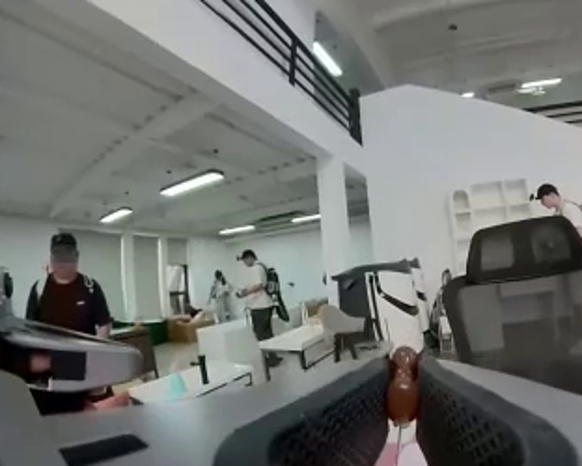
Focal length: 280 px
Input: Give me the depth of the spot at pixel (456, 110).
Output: About 3.254 m
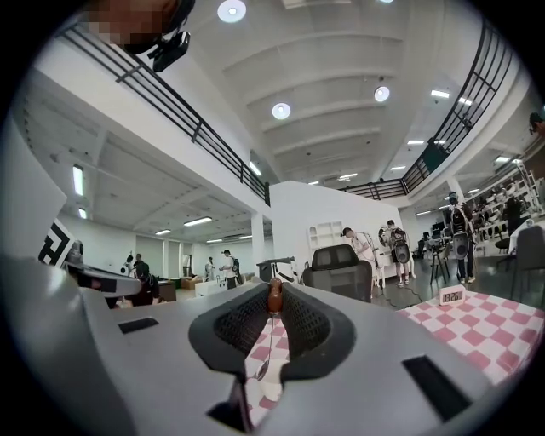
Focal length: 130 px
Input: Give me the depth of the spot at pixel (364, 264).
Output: About 0.827 m
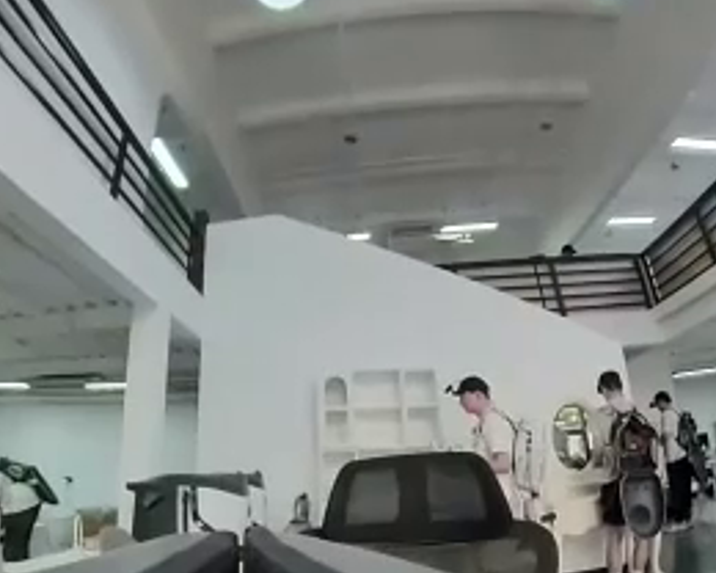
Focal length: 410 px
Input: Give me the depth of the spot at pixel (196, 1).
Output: About 4.522 m
